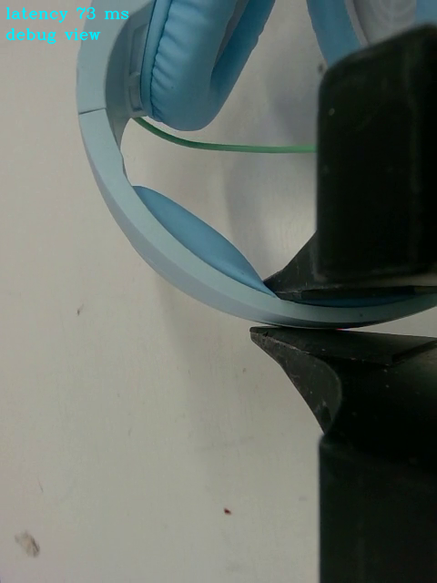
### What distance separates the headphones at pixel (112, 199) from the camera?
I'd estimate 4.5 in.

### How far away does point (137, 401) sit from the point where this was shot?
Around 12.9 in.

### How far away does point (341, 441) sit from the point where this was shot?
Somewhere near 1.5 in.

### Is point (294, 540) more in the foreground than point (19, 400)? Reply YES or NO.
YES.

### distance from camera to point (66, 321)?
The depth is 13.6 in.

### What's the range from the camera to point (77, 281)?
Depth: 13.3 in.

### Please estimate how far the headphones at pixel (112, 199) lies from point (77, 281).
Around 9.7 in.

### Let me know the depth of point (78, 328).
Roughly 13.4 in.

